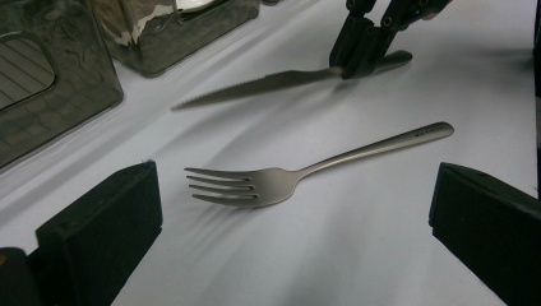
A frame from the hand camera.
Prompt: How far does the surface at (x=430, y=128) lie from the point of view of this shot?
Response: Roughly 20.4 cm

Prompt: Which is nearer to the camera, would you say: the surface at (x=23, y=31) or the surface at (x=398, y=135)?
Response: The surface at (x=23, y=31)

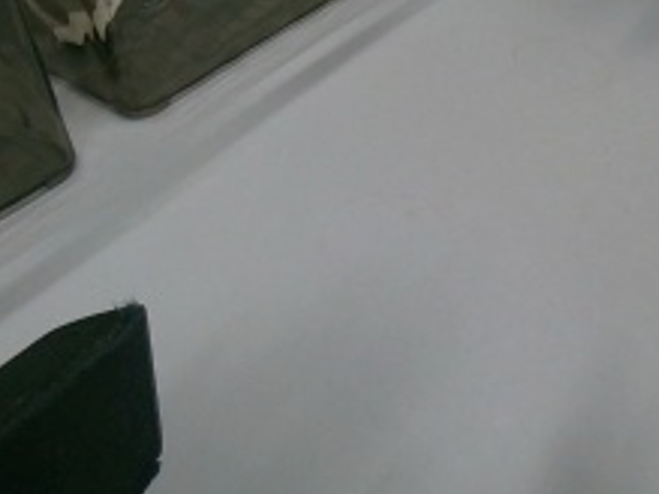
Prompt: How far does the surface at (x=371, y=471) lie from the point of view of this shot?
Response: Roughly 14.5 cm

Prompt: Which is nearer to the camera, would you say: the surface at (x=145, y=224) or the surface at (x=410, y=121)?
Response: The surface at (x=145, y=224)

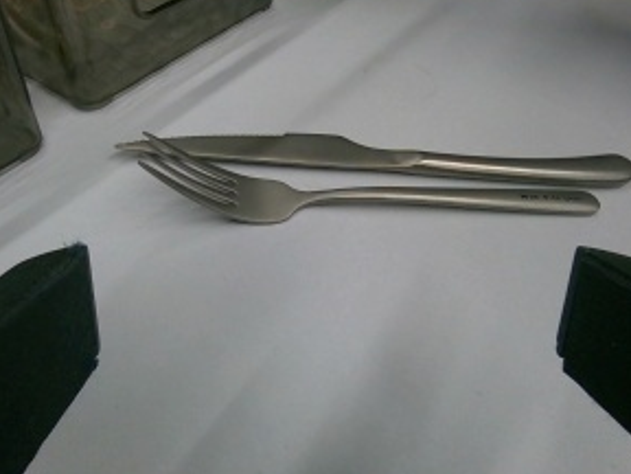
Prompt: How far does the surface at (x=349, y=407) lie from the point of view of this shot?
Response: Roughly 14.4 cm

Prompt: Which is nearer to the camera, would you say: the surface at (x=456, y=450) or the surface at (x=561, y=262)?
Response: The surface at (x=456, y=450)

